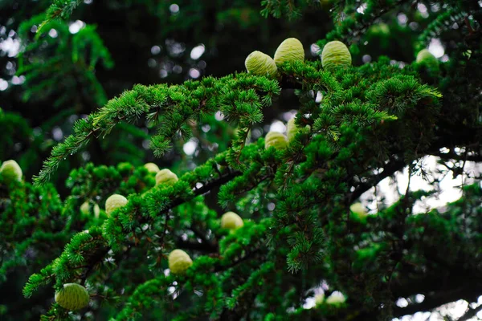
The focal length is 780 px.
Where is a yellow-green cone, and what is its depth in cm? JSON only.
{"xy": [72, 297], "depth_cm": 145.7}
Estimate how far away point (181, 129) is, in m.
1.28
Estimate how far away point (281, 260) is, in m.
1.71
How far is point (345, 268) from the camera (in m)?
1.70
